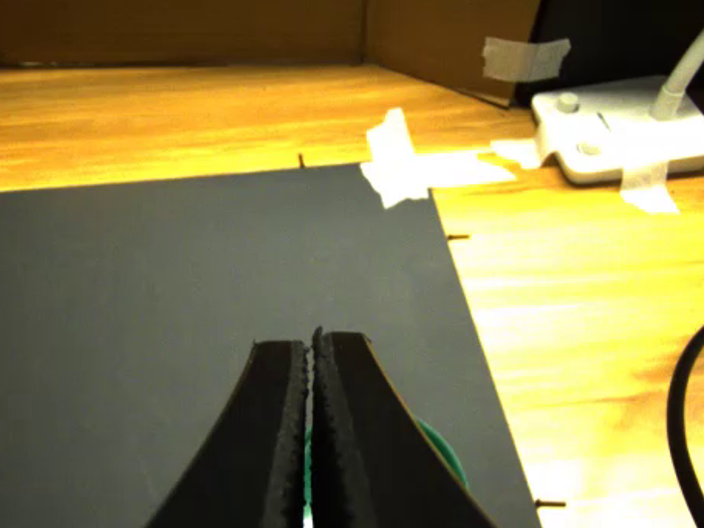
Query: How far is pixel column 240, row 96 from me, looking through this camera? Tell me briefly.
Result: Pixel column 240, row 96 has a depth from the camera of 58.5 centimeters.
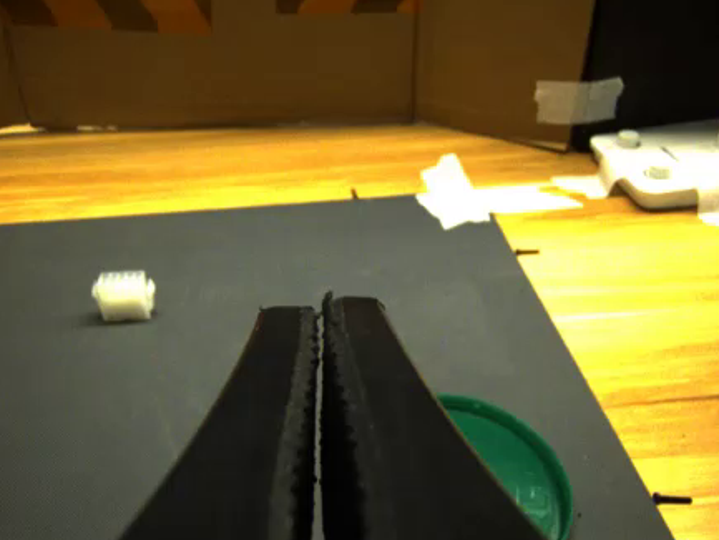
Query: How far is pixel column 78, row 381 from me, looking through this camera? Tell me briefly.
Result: Pixel column 78, row 381 has a depth from the camera of 43.6 centimeters.
